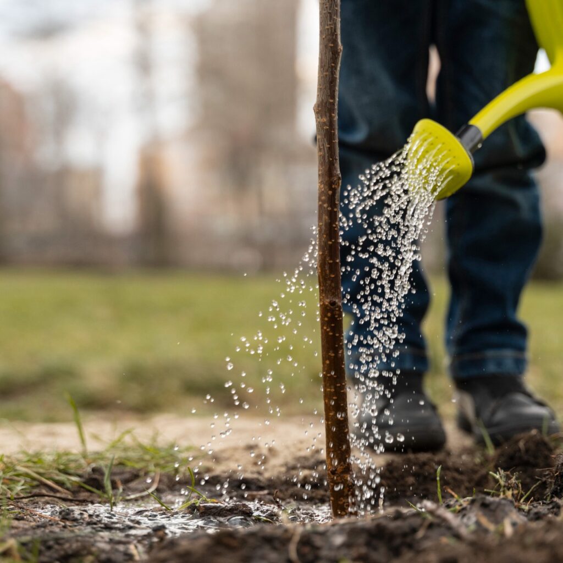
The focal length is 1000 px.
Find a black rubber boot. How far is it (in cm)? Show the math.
Position in the image: (500, 409)
Endpoints: (456, 399), (557, 421)
Span in pixels = √((557 - 456)² + (421 - 399)²) = 103 px
Physical span ≈ 13.9 cm
Distance from the camera = focal length · physical span / span in pixels = 1000 · 13.9 / 103 = 135.0 cm
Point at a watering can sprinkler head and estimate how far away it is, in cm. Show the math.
Position in the image: (441, 156)
Endpoints: (434, 121), (449, 195)
Span in pixels = √((449 - 434)² + (195 - 121)²) = 76 px
Physical span ≈ 7.9 cm
Distance from the camera = focal length · physical span / span in pixels = 1000 · 7.9 / 76 = 103.9 cm
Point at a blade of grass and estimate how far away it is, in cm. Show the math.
Position in the image: (77, 422)
Endpoints: (68, 392), (87, 454)
Span in pixels = √((87 - 68)² + (454 - 392)²) = 65 px
Physical span ≈ 8.1 cm
Distance from the camera = focal length · physical span / span in pixels = 1000 · 8.1 / 65 = 124.6 cm
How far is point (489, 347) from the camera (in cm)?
138.5
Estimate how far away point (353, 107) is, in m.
1.329
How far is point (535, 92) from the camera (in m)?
1.138
